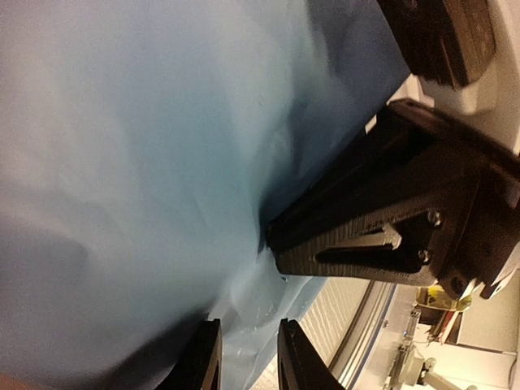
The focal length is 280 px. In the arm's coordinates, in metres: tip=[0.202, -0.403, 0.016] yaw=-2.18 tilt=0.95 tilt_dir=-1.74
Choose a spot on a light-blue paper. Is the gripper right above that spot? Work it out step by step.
Light-blue paper: at (165, 123)
Going straight down, the gripper lands at: (227, 318)
Error right in the picture: about -0.028 m
Error up in the picture: about 0.071 m
Picture right, in the arm's axes = (cos(yaw), sin(yaw)) = (cos(-2.18), sin(-2.18)) = (-0.572, -0.820)
Picture up, in the arm's axes = (-sin(yaw), cos(yaw)) = (0.820, -0.572)
Move = error right * picture right + error up * picture up = -0.028 * (-0.572, -0.820) + 0.071 * (0.820, -0.572) = (0.074, -0.018) m
New position = tip + move = (0.202, -0.403) + (0.074, -0.018) = (0.276, -0.421) m
Distance to move = sqrt(0.074^2 + (-0.018)^2) = 0.076 m
Lined up (within 0.02 m)? 0.076 >= 0.02, so no
